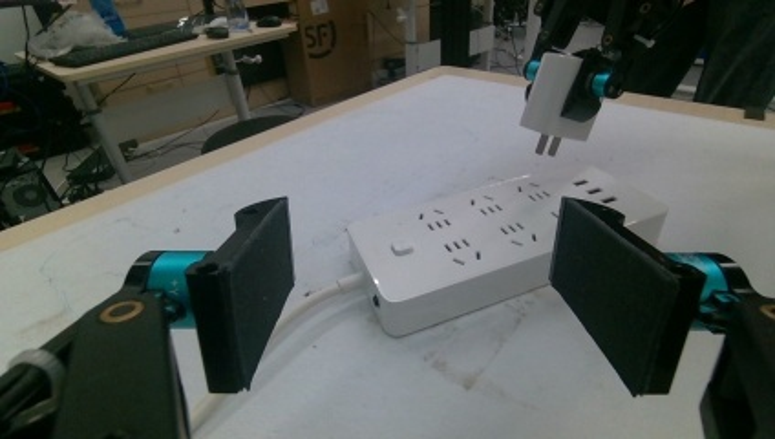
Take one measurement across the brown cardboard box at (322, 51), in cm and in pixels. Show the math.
Real size ≈ 58.1 cm
Endpoints: (284, 54), (368, 49)
Size in pixels = √((368 − 284)² + (54 − 49)²) = 84 px
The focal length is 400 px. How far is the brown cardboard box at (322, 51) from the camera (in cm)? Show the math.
Depth = focal length × real size / size in pixels = 400 × 58.1 / 84 = 276.7 cm
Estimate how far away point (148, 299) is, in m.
0.068
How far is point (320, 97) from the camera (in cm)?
269.4
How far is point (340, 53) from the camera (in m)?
2.667
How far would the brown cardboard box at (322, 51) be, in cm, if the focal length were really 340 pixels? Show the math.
Depth = focal length × real size / size in pixels = 340 × 58.1 / 84 = 235.2 cm
